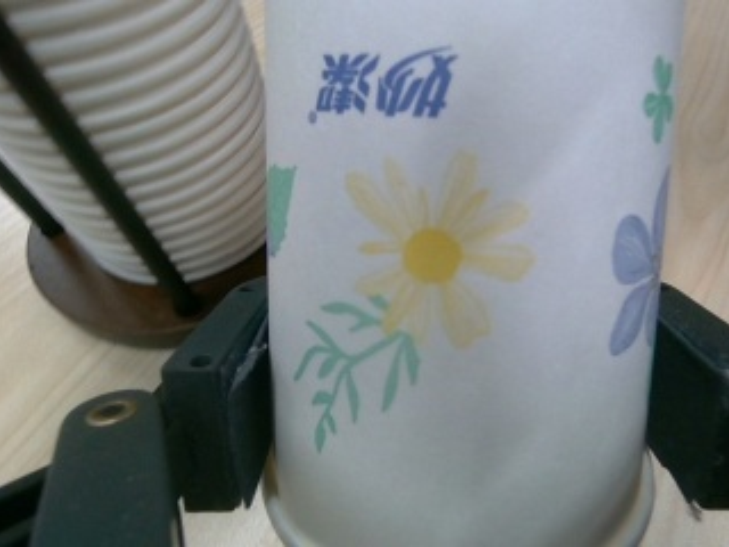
Q: Does point column 527, row 390 lie farther from the camera than point column 151, row 83? Return a boolean.
A: False
Q: What is the distance between the camera and the cup at pixel column 454, row 274? Round it.
A: 5 centimeters
Q: What's the camera's distance to point column 242, row 331? Round it.
A: 7 centimeters
Q: What's the depth of point column 705, row 64 in this frame? Round it.
A: 24 centimeters
Q: Judge whether point column 295, row 60 lies more than 8 centimeters away from the camera. Return a boolean.
A: False
